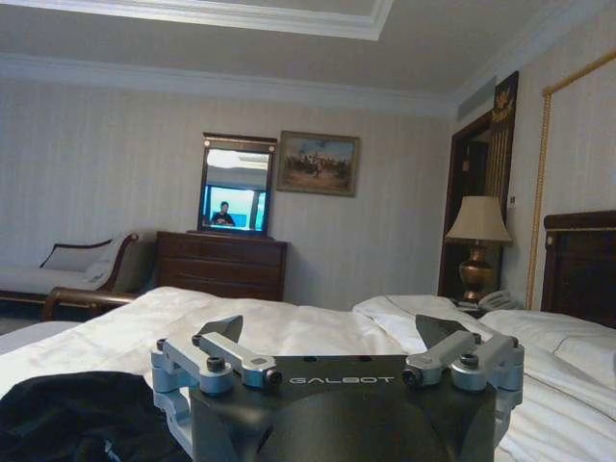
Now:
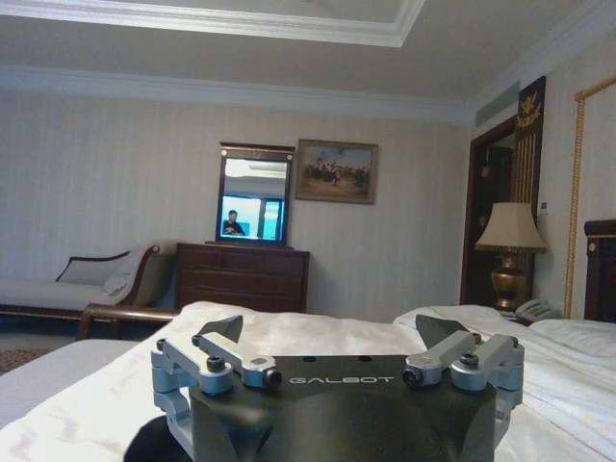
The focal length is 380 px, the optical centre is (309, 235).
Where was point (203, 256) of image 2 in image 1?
[183, 245]
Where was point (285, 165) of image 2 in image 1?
[267, 156]
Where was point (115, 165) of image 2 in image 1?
[99, 153]
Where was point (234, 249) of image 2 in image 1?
[214, 239]
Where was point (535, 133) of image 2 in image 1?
[508, 128]
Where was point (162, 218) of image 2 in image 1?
[145, 206]
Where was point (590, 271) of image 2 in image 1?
[548, 264]
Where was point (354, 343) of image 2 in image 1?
[296, 327]
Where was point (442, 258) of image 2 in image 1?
[421, 251]
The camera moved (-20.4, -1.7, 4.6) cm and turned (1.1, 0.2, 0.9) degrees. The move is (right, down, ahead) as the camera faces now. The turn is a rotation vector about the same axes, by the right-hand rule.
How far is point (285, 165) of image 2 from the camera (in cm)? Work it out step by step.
Same point in image 1: (267, 156)
Lens distortion: small
Without the rotation = (267, 156) rotated by (-1.1, -0.2, -0.9) degrees = (265, 164)
Shift in x = 265 - 285 = -20 px
Pixels from centre = 265 - 309 = -44 px
Depth = (focal length * move right - pixels from centre * move ahead) / shift = (380 * (-20.4) - (-44) * 4.6) / (-20) = (-7752 - (-202.4)) / (-20) = -7549.6 / (-20) = 377.5 cm
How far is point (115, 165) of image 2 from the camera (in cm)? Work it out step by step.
Same point in image 1: (99, 153)
Lens distortion: small
Without the rotation = (99, 153) rotated by (-1.1, -0.2, -0.9) degrees = (97, 164)
Shift in x = 97 - 115 = -18 px
Pixels from centre = 97 - 309 = -212 px
Depth = (focal length * move right - pixels from centre * move ahead) / shift = (380 * (-20.4) - (-212) * 4.6) / (-18) = (-7752 - (-975.2)) / (-18) = -6776.8 / (-18) = 376.5 cm
